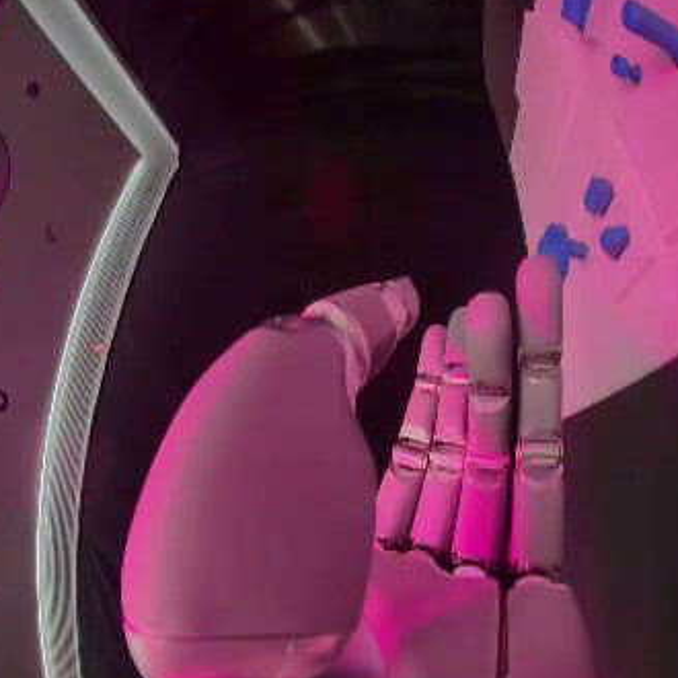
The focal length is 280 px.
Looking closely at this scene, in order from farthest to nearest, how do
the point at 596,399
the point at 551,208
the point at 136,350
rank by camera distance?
the point at 136,350
the point at 551,208
the point at 596,399

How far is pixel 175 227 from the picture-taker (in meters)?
1.417

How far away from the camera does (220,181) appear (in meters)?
1.399

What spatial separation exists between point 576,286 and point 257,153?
1.540m

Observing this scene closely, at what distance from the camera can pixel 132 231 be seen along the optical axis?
1431mm

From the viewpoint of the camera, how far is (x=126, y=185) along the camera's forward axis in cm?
138.0

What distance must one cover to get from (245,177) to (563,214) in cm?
143.1

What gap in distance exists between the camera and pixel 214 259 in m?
1.208

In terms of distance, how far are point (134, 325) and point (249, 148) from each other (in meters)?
0.986

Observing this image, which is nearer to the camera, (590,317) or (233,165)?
(590,317)

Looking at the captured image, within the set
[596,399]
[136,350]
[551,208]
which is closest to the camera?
[596,399]

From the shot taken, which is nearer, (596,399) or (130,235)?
(596,399)

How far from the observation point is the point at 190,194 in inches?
58.07

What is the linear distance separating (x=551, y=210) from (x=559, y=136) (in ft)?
0.231

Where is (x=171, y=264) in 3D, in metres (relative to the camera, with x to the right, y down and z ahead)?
(-0.879, -0.338, 1.320)

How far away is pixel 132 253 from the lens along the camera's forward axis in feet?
4.688

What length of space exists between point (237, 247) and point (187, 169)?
0.894m

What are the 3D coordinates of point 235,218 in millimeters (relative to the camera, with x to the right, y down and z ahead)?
(-490, -466, 1250)

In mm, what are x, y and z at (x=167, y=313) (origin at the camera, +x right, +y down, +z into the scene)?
(-828, -120, 1214)

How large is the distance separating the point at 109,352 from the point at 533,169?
185.0 centimetres

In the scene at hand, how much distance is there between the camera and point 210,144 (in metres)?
1.591

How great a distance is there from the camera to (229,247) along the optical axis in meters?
1.199

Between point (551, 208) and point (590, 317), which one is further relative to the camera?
point (551, 208)
